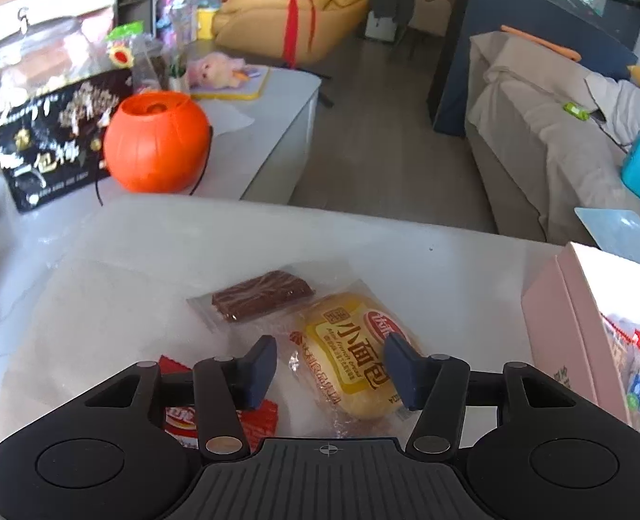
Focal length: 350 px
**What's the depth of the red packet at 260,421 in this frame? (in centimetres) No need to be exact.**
I'd estimate 15 cm.

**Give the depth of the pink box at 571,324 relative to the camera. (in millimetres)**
It's about 170 mm away.

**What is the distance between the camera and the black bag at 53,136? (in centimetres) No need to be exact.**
The camera is 38 cm from the black bag at 53,136.

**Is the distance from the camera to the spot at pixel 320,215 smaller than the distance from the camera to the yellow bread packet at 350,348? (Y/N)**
N.

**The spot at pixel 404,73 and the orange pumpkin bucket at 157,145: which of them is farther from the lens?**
The farther one is the spot at pixel 404,73.

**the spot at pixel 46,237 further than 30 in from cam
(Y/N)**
N.

